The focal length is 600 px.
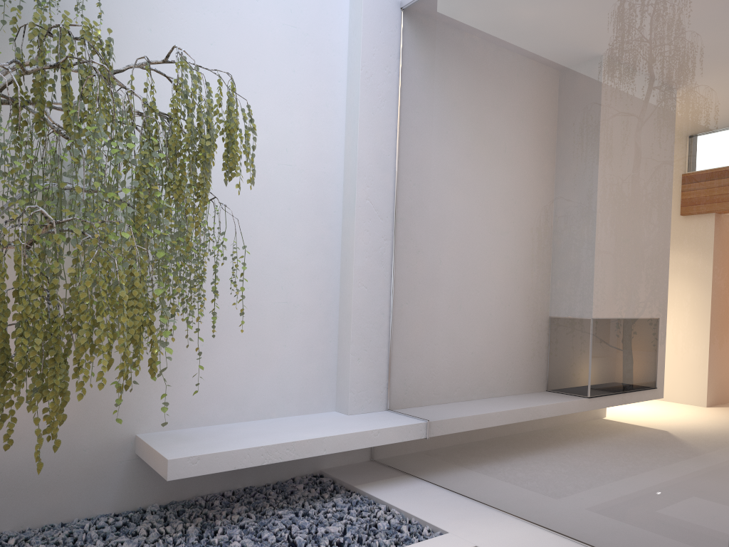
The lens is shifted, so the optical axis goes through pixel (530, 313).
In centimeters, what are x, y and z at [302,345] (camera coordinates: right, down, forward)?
(-151, 20, 393)

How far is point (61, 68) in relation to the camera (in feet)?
6.62

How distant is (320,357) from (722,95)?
295 cm

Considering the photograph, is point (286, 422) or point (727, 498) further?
point (286, 422)

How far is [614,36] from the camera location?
9.16 feet

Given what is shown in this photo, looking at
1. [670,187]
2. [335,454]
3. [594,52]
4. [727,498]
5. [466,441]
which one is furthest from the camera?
[335,454]

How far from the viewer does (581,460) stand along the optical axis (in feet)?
9.49

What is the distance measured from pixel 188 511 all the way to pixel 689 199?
120 inches

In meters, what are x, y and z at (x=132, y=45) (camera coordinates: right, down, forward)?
(-2.18, -1.44, 3.22)

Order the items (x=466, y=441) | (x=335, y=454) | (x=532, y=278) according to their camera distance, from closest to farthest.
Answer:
1. (x=532, y=278)
2. (x=466, y=441)
3. (x=335, y=454)

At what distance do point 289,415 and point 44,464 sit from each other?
4.07ft

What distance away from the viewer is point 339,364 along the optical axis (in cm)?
408

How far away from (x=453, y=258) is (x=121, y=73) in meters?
2.02

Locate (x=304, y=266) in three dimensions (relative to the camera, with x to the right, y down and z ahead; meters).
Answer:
(-1.50, -0.31, 3.92)

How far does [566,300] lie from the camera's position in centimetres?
298

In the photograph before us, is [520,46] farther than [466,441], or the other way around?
[466,441]

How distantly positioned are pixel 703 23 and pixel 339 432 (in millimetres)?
2773

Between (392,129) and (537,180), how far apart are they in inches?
59.4

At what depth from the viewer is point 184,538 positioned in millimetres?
2918

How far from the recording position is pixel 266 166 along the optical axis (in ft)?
12.2

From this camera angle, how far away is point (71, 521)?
3118 millimetres

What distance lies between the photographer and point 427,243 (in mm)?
3862

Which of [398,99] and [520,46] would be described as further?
[398,99]
